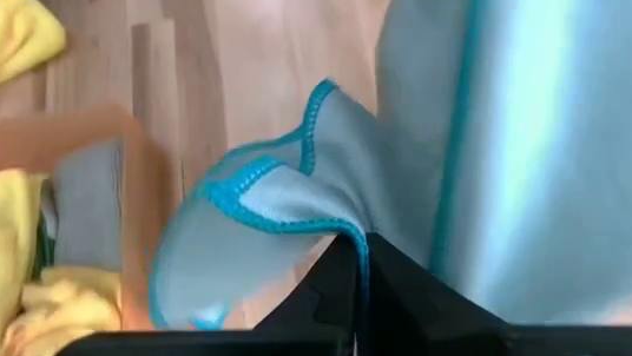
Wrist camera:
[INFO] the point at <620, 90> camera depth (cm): 12.7
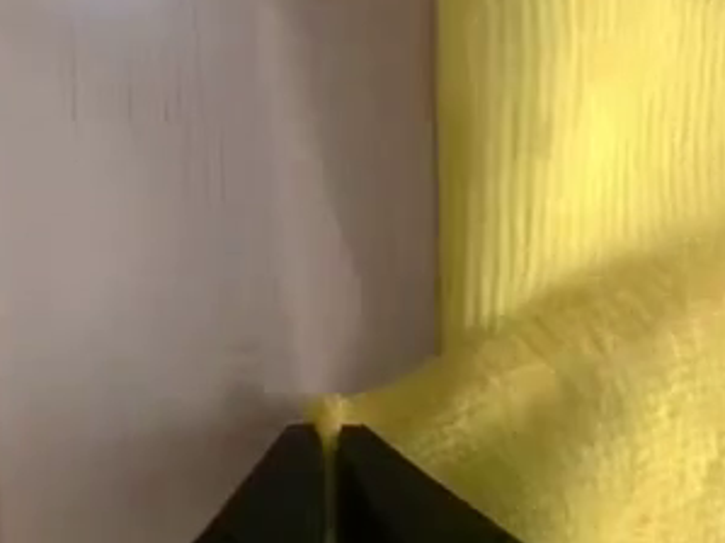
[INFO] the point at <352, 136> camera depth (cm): 11.6
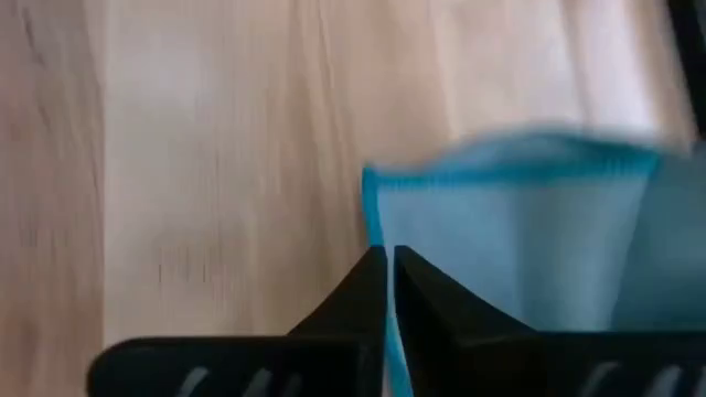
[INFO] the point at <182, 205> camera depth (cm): 12.4
